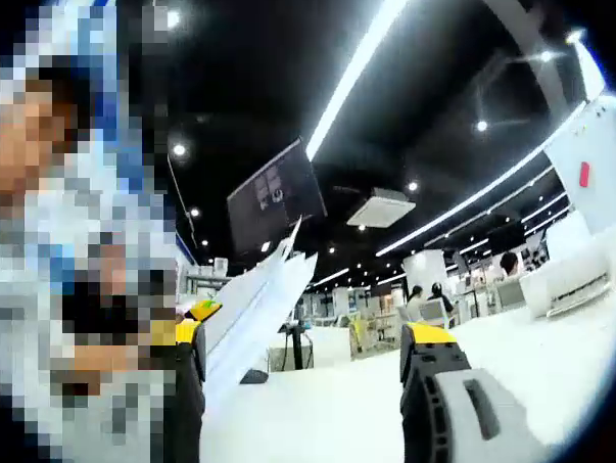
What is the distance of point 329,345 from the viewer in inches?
70.95

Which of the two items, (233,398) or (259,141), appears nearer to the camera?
(233,398)

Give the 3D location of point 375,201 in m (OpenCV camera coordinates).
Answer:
(1.037, -0.454, 3.177)

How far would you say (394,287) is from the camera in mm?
5118

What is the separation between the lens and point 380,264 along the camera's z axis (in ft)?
17.757

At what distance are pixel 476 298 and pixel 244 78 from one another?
429.6 centimetres

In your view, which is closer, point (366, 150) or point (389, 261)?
point (366, 150)

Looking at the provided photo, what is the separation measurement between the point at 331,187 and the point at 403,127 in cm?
145.3

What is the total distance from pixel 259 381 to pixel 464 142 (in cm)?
354.3

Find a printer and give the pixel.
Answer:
[571, 278]

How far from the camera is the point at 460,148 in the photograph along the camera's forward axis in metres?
2.491

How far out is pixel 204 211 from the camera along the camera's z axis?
12.120 feet

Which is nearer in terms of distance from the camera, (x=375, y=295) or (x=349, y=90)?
(x=349, y=90)

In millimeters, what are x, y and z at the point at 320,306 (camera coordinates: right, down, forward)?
(298, 1778, 4913)

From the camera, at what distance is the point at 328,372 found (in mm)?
461

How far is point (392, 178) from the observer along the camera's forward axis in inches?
124.80

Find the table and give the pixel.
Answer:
[323, 426]

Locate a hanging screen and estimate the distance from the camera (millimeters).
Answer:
[276,191], 915 millimeters

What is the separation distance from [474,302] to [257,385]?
3727 millimetres

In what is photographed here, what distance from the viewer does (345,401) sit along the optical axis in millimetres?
269
